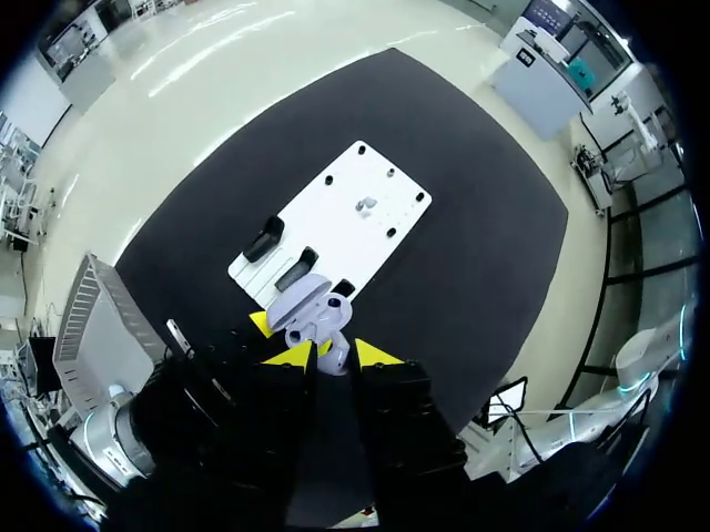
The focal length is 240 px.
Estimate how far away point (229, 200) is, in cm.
32.9
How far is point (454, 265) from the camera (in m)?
0.34
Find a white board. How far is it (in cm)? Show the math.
Pixel: (351, 243)
Opposite edges: (292, 200), (372, 276)
Size in the image = √((372 - 292)² + (276 - 200)²) = 110 px
Real size ≈ 15.8 cm
Distance = focal length · real size / size in the image = 240 · 15.8 / 110 = 34.5 cm
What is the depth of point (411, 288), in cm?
32.8
